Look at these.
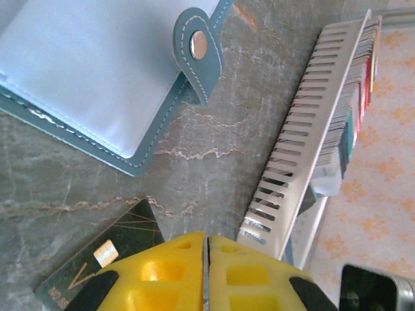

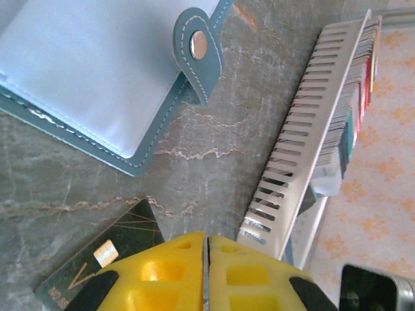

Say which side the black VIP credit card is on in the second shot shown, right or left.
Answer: Left
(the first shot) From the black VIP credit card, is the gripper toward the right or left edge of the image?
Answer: Right
